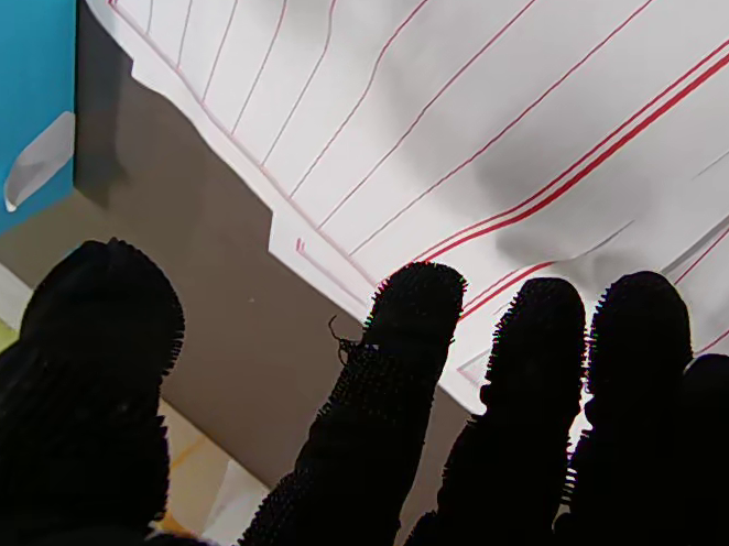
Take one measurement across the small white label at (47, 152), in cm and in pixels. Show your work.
True span ≈ 4.6 cm
Endpoints: (4, 195), (74, 128)
Span in the image = √((74 − 4)² + (195 − 128)²) = 97 px
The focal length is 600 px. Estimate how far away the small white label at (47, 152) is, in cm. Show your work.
Distance = focal length × true span / span in the image = 600 × 4.6 / 97 = 28.5 cm
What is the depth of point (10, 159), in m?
0.28
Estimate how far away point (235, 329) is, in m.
0.34
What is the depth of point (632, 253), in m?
0.16
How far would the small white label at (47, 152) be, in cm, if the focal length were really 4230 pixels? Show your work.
Distance = focal length × true span / span in the image = 4230 × 4.6 / 97 = 200.6 cm
